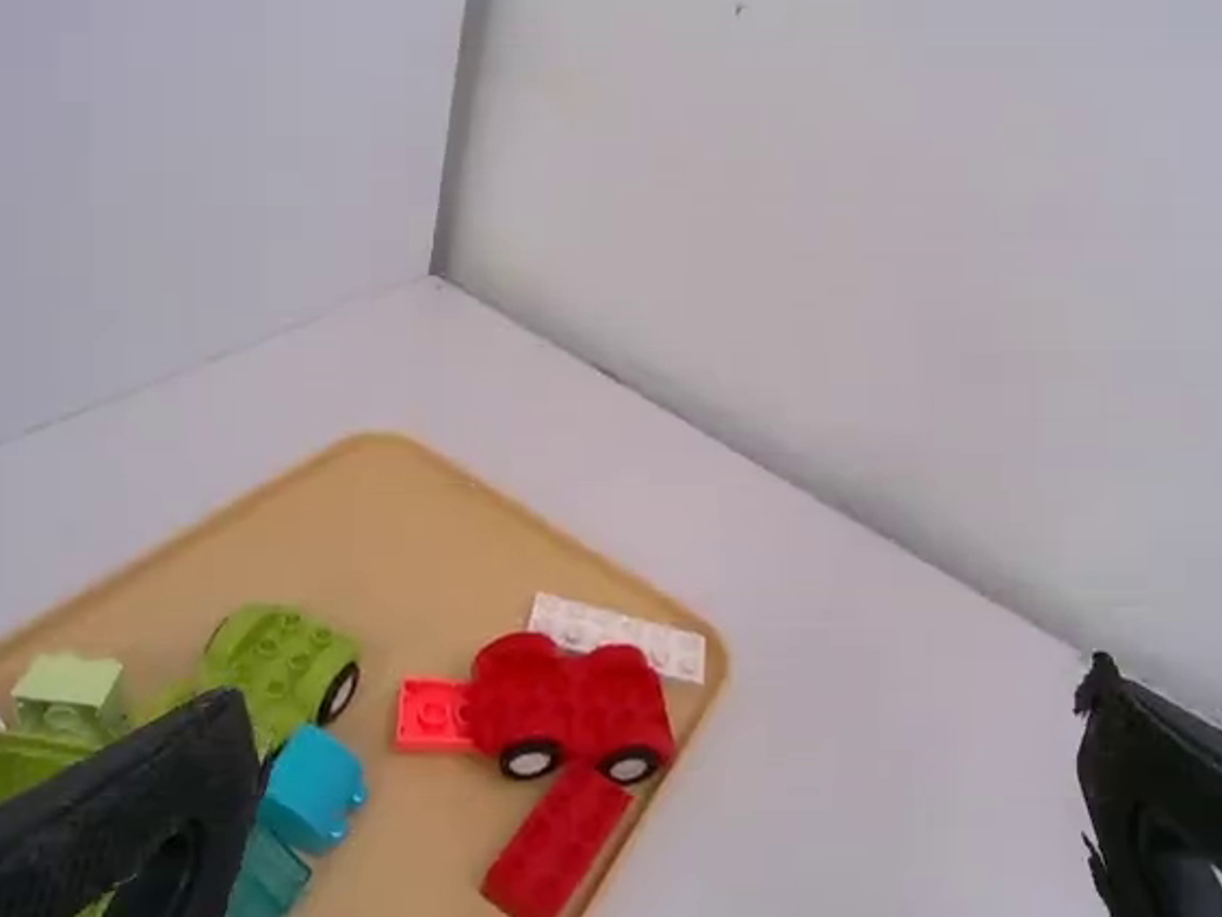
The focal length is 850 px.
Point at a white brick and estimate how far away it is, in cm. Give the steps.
Pixel: (618, 631)
Edge pixels: (528, 614), (704, 662)
Size in pixels = sqrt((704 - 528)^2 + (662 - 614)^2) = 182 px
Actual size: about 9.7 cm
Depth = focal length * actual size / size in pixels = 850 * 9.7 / 182 = 45.3 cm
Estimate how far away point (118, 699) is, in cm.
33.3
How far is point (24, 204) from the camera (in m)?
0.400
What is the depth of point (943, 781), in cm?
45.1
